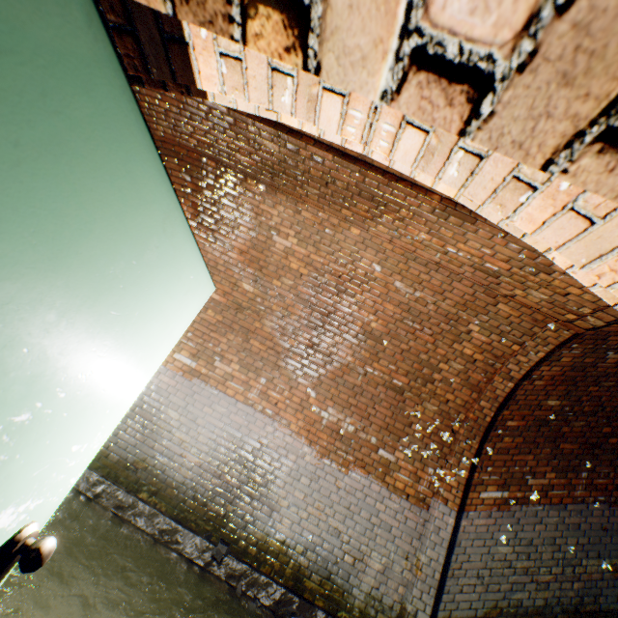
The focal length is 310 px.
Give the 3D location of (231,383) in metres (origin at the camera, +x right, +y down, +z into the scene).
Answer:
(-1.20, 1.15, 4.76)

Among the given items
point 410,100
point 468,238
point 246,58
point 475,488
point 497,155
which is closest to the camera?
point 410,100

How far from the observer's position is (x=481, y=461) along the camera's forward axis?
462cm

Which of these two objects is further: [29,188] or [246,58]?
[246,58]

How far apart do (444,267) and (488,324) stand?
1048 millimetres

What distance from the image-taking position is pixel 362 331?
15.5 ft

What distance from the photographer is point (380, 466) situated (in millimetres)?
4508

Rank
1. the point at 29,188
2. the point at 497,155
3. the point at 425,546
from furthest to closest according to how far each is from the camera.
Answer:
the point at 425,546
the point at 497,155
the point at 29,188

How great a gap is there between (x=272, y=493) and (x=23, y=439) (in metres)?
4.18

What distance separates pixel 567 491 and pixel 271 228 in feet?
19.3

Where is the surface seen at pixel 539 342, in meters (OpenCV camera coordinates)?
(2.96, 0.43, 3.97)

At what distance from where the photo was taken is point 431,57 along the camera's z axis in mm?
349

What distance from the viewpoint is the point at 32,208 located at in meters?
0.53

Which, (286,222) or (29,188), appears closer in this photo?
(29,188)

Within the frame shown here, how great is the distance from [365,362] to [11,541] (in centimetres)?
429

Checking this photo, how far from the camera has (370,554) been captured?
4109mm

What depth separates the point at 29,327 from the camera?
2.05ft

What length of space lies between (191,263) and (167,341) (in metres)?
0.33

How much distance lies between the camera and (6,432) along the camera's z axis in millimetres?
689

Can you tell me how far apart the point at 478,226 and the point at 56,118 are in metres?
3.33

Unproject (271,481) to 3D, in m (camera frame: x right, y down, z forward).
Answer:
(-0.52, 2.41, 4.33)

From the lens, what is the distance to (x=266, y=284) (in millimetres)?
4902

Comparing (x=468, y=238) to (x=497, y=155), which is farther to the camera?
(x=468, y=238)
